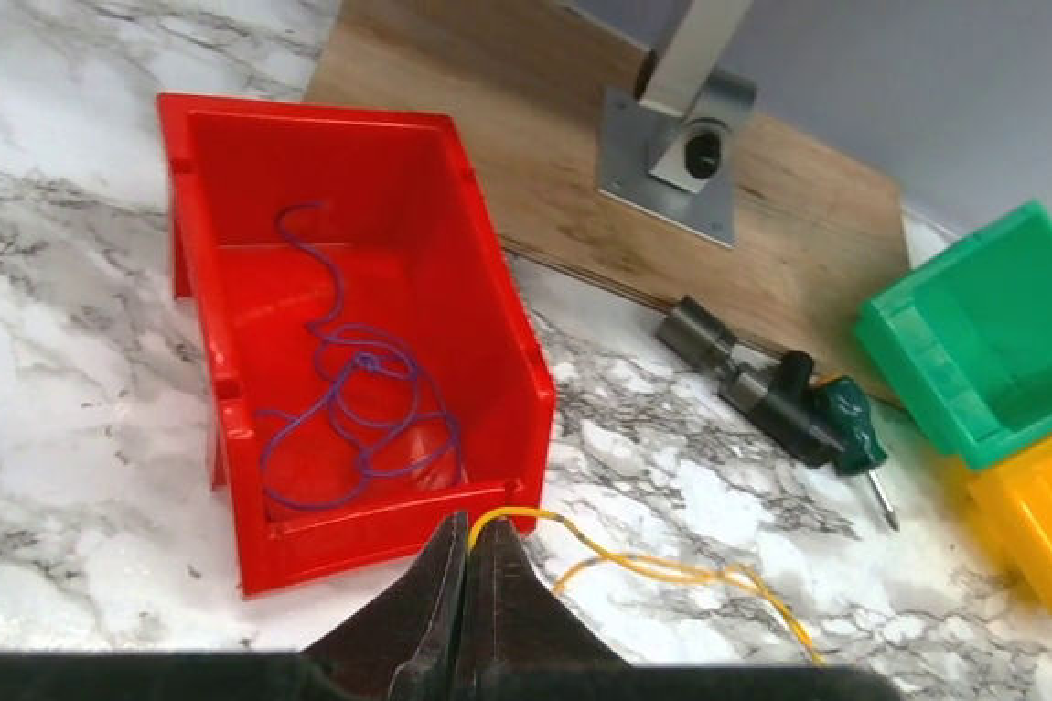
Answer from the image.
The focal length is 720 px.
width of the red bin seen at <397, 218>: 11.8 centimeters
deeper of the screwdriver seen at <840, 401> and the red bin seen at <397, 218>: The screwdriver
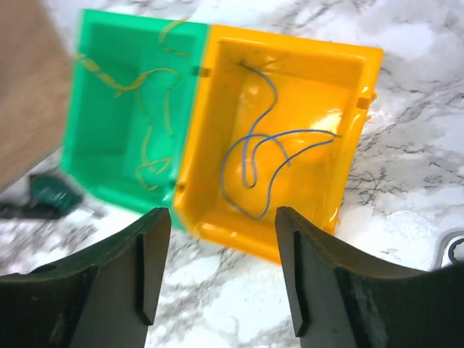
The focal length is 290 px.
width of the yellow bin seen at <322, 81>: 11.8 centimeters
